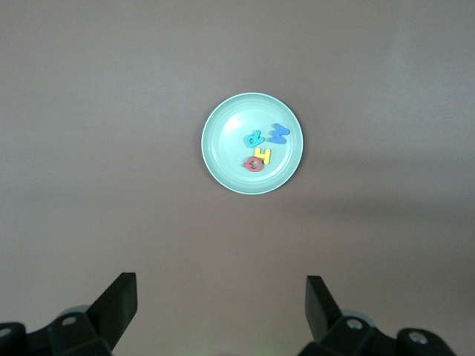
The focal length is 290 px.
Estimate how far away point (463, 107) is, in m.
0.55
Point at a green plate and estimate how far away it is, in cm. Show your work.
Location: (226, 145)
Opposite edges: (201, 143), (303, 143)
Span in pixels = 303 - 201 = 102 px
Physical span ~ 20.0 cm
Distance from the camera = focal length * physical span / span in pixels = 290 * 20.0 / 102 = 56.9 cm
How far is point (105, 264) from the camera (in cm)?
66.4
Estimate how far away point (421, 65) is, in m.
0.54
